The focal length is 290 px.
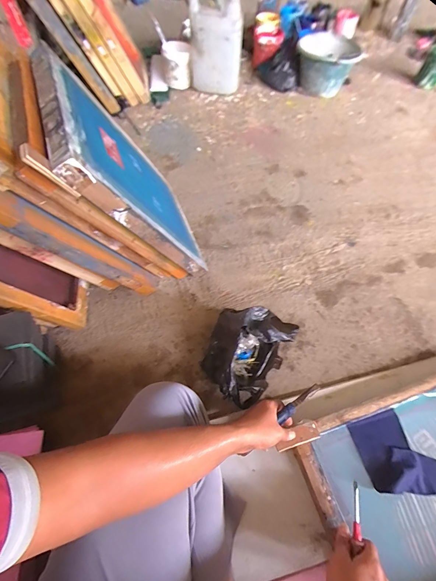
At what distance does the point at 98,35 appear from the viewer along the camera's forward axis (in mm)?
917

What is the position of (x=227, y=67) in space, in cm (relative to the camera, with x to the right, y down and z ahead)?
(3.6, -85.8, 112.2)

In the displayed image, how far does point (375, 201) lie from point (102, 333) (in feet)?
3.003

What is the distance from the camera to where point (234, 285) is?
79.4 cm

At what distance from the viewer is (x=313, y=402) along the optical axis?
0.645 m

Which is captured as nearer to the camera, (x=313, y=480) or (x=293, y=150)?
(x=313, y=480)

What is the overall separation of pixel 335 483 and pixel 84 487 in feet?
1.575

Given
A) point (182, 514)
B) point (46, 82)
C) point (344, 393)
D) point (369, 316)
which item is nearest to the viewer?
point (182, 514)

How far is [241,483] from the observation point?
564 millimetres

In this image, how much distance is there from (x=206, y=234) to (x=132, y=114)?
60.3 centimetres

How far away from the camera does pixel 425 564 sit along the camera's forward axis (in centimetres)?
50.6

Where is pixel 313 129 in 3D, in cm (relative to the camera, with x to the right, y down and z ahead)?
(36.1, -60.7, 109.7)

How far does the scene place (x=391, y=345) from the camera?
0.711m

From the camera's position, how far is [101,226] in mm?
552

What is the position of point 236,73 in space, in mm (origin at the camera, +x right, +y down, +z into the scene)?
(72, -857, 1150)

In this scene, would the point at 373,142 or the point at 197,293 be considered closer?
the point at 197,293

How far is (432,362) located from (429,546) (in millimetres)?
348

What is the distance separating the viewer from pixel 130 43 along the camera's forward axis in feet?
4.010

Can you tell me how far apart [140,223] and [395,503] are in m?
0.710

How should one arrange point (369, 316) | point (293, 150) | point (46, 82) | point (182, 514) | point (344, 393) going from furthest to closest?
point (293, 150) > point (369, 316) > point (344, 393) > point (46, 82) > point (182, 514)

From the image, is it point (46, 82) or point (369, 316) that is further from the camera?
point (369, 316)

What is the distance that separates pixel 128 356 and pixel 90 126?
485mm

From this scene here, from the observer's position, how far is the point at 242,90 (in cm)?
120.5
